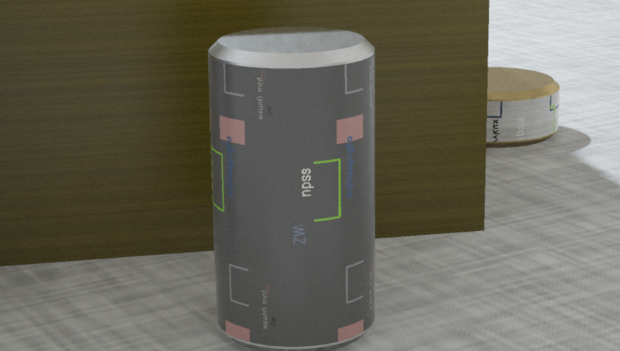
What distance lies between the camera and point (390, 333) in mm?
591

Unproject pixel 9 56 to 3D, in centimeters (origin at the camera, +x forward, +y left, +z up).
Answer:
(65.2, 13.7, 5.4)

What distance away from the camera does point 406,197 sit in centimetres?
70.8

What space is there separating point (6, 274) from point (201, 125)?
115mm

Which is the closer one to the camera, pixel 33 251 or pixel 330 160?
pixel 330 160

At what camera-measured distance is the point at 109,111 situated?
668 mm

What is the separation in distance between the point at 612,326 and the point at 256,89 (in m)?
0.183

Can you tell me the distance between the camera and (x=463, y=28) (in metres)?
0.691

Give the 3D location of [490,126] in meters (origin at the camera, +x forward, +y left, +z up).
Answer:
(0.871, -0.110, 0.030)

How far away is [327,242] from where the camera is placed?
21.91 inches

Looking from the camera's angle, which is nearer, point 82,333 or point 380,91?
point 82,333

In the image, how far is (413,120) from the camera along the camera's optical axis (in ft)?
2.290

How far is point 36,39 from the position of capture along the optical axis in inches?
25.68

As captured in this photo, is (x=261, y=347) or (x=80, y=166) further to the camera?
(x=80, y=166)

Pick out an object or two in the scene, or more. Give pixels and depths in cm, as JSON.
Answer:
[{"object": "can", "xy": [293, 186], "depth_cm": 54.8}]

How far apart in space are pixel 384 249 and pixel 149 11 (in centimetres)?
16.1

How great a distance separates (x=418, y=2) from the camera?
0.683 m

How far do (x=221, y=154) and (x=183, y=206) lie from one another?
0.132 meters
